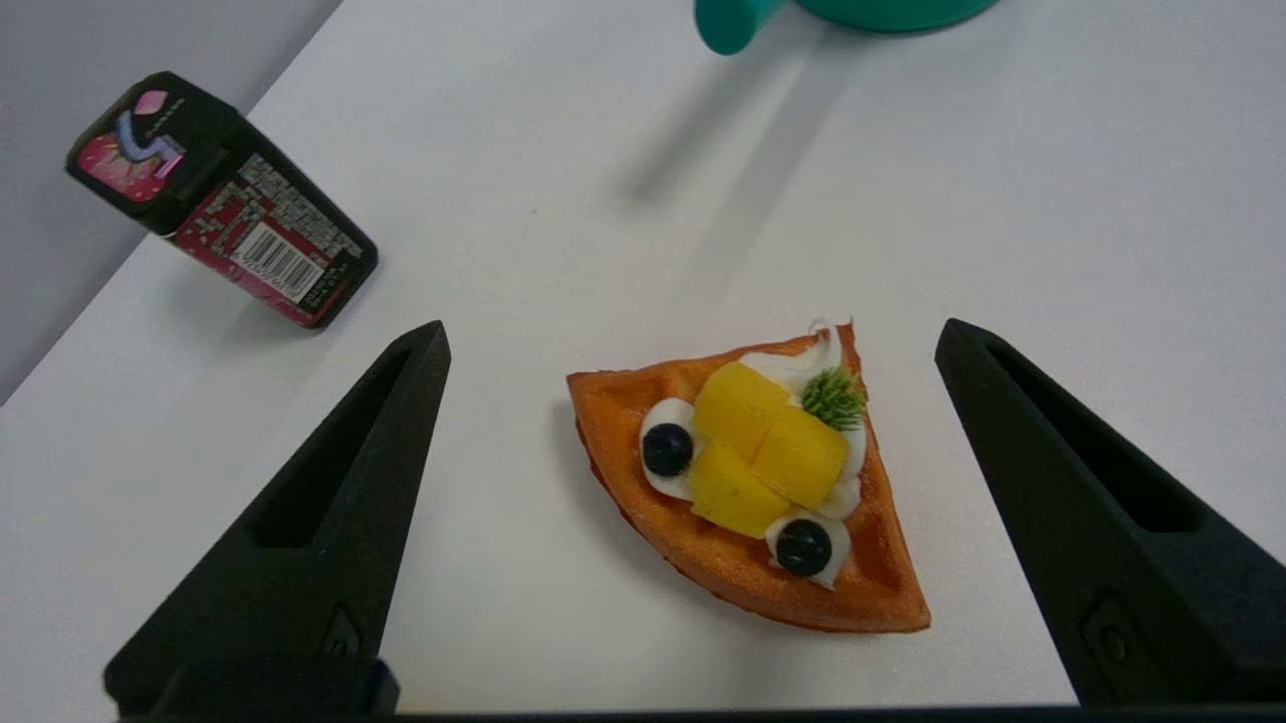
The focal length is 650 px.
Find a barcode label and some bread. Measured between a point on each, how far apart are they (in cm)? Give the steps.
Barcode label: pixel (265, 254), depth ≈ 20.7 cm
Bread: pixel (872, 604), depth ≈ 15.0 cm
Difference in the image plane ≈ 19.8 cm
Depth difference = 20.7 - 15.0 = 5.7 cm
Total distance = √(difference in the image plane² + depth difference²) = √(19.8² + 5.7²) = 20.6 cm
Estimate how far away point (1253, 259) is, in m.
0.196
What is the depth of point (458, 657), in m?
0.197
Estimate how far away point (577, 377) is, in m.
0.193
